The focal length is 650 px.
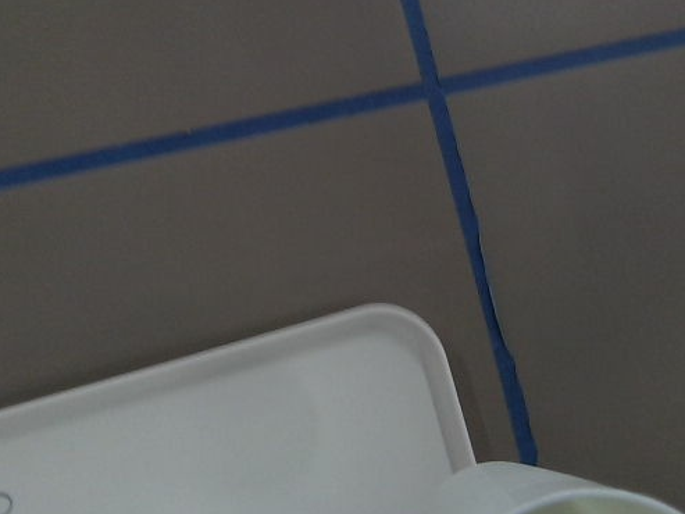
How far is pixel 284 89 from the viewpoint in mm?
338

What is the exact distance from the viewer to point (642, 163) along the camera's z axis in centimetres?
34.1

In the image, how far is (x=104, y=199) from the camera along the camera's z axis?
325mm

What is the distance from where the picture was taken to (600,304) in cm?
32.9

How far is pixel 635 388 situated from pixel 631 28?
195 millimetres

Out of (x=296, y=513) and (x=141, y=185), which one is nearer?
(x=296, y=513)

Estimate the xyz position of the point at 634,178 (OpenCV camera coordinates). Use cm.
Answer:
(15.6, -4.2, 34.0)

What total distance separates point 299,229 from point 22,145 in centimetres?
14.1

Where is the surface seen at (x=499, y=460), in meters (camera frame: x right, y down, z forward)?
(0.078, 0.102, 0.316)

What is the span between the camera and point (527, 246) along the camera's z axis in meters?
0.331

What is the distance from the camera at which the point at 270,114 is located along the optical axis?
1.100ft

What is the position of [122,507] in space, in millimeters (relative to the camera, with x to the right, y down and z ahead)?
(-102, 117, 301)

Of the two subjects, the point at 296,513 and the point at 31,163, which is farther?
the point at 31,163

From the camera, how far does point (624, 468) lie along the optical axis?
0.316 m

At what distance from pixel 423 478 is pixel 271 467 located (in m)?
0.073

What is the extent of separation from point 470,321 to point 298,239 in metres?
0.096

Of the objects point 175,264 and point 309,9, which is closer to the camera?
point 175,264

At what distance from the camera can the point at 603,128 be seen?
34.3 cm

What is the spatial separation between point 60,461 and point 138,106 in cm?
17.5

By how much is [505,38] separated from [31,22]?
0.796 feet

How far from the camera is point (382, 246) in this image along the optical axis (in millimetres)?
327
